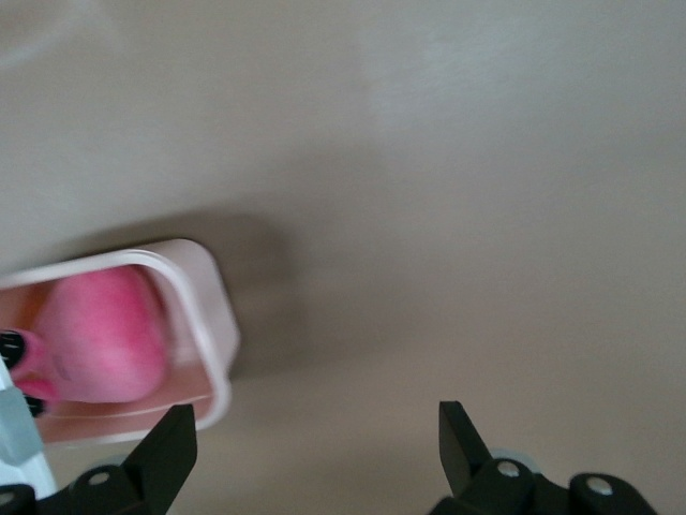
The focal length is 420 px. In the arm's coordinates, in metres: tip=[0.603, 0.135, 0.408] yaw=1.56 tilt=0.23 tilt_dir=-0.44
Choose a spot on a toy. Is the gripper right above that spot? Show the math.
Toy: pixel (102, 339)
Where the gripper would land: (362, 206)
Gap right in the image ≈ -0.302 m
Gap up in the image ≈ -0.131 m
Image right, in the arm's axes = (cos(yaw), sin(yaw)) = (cos(1.56), sin(1.56)) = (0.011, 1.000)
Image up, in the arm's axes = (-sin(yaw), cos(yaw)) = (-1.000, 0.011)
Move = gap right · image right + gap up · image up = -0.302 · (0.011, 1.000) + (-0.131) · (-1.000, 0.011) = (0.128, -0.303) m
New position = tip + move = (0.603, 0.135) + (0.128, -0.303) = (0.731, -0.168) m
Distance to move = √(0.128² + (-0.303)²) = 0.329 m
Lined up (within 0.02 m)? 0.329 ≥ 0.02, so no
